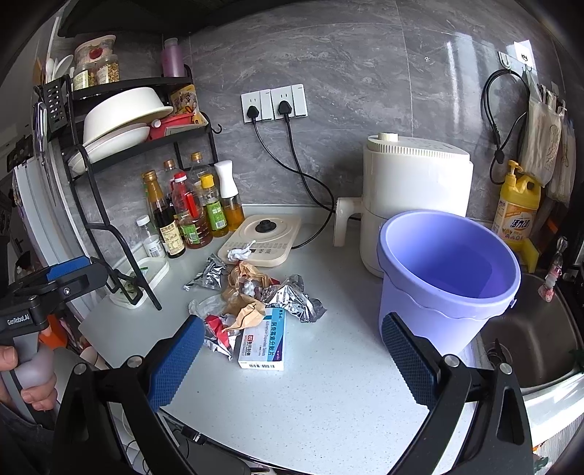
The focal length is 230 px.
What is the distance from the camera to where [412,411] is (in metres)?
0.20

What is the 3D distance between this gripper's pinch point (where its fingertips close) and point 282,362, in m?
0.19

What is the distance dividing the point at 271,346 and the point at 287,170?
17.78 inches

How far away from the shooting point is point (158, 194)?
483 millimetres

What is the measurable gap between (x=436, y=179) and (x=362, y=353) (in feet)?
0.91

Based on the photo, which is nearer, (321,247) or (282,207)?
(321,247)

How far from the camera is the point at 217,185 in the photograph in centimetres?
59.6

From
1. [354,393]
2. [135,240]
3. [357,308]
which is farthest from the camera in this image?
[135,240]

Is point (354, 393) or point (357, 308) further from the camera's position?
point (357, 308)

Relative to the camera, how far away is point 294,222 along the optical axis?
23.18 inches

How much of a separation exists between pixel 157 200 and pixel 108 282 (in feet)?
0.81

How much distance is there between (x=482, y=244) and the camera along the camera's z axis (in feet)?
0.77

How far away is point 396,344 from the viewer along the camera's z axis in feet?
0.29

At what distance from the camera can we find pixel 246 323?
30.3 cm

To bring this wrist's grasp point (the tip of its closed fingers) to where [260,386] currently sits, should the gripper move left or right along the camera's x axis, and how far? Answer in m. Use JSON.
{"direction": "left", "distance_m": 0.044}

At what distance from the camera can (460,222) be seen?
0.859 ft

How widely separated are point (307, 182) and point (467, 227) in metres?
0.42

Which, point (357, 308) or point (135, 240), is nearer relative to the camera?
point (357, 308)

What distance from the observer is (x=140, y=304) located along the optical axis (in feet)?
1.36

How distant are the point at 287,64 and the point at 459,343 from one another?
25.04 inches

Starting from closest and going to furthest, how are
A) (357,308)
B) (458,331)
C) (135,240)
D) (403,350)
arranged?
(403,350), (458,331), (357,308), (135,240)

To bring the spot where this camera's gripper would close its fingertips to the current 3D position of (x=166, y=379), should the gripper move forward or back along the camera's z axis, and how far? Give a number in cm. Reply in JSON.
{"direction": "back", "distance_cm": 6.5}

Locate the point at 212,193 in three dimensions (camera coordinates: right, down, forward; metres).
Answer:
(-0.214, -0.156, 0.571)

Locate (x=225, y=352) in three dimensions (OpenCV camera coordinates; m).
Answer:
(-0.097, 0.148, 0.294)

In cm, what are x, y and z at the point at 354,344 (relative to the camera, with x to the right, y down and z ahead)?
(9.4, 13.9, 30.6)

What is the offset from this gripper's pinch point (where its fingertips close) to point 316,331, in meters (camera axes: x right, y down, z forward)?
(0.038, 0.091, 0.207)

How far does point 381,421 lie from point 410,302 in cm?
15.9
